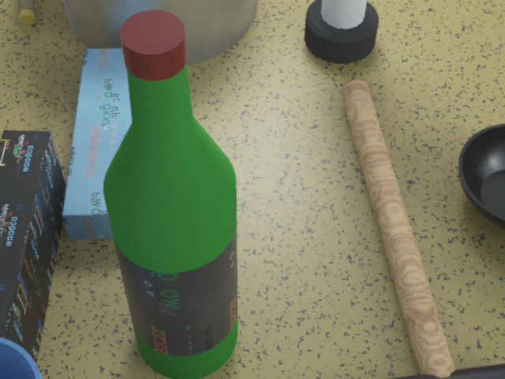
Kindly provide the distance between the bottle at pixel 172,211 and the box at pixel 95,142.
26.5cm.
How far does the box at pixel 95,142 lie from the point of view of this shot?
68.8cm.
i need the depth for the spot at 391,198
66.8cm.
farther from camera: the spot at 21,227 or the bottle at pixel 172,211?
The spot at 21,227.
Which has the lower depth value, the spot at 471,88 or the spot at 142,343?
The spot at 142,343.
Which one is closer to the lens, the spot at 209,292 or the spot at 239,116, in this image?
The spot at 209,292.
